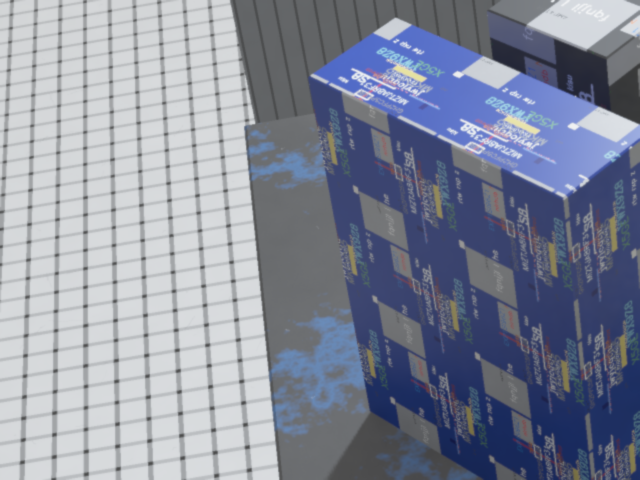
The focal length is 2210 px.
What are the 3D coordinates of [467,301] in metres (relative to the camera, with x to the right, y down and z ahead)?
(0.066, 0.027, 0.986)

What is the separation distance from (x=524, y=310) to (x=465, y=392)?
0.09m

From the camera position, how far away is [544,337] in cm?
95.5

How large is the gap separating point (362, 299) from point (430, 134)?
0.467ft

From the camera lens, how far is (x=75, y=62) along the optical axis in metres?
2.94

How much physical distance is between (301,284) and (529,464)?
0.721 ft

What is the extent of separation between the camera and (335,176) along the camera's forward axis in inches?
39.85

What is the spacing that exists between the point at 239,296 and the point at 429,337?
4.905 ft

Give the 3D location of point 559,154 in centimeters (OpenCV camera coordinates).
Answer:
(9.9, -3.5, 91.2)

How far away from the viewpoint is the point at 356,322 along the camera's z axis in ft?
3.52

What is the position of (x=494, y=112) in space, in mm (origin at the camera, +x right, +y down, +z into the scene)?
(74, -54, 941)

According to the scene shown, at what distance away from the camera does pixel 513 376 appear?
99.2 centimetres

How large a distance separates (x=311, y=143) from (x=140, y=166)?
1459 millimetres

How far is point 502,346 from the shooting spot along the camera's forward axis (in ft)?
3.23

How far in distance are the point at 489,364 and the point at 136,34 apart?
2.02m

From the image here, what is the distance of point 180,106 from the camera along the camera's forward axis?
282.6cm

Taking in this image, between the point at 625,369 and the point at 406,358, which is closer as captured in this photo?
the point at 625,369

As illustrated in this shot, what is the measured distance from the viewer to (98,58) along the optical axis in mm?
2941

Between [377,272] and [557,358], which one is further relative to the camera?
[377,272]

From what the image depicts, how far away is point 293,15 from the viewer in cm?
163.3
